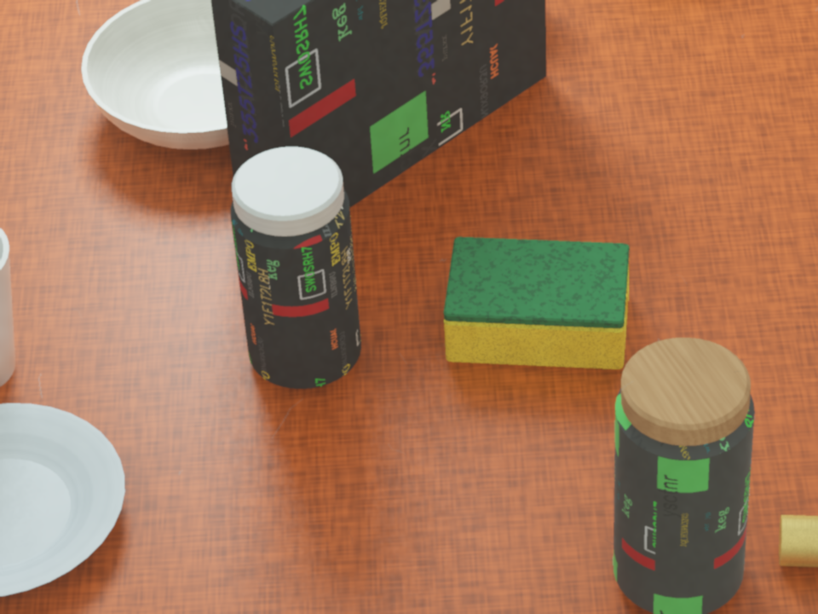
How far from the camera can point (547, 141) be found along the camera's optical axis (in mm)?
1594

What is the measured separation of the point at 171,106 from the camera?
163.0 cm

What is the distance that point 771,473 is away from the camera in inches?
54.55

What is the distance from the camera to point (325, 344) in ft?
4.66

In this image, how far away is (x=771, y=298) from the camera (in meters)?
1.48

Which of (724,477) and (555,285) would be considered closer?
(724,477)

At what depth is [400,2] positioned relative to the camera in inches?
58.75

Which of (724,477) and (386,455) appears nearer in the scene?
(724,477)

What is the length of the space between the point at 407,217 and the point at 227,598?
1.013 feet

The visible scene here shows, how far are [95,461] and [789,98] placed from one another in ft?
1.69

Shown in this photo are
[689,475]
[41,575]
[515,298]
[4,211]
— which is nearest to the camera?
[689,475]

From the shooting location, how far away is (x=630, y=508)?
127.1 cm

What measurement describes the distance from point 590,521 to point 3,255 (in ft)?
1.17

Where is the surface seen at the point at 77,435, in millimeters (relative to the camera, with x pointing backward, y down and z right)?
(-1412, 71, -184)

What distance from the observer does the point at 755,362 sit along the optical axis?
1.45 meters

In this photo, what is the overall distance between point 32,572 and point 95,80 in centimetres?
39.2

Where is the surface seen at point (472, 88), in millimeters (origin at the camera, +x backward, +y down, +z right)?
(-1587, -136, 40)
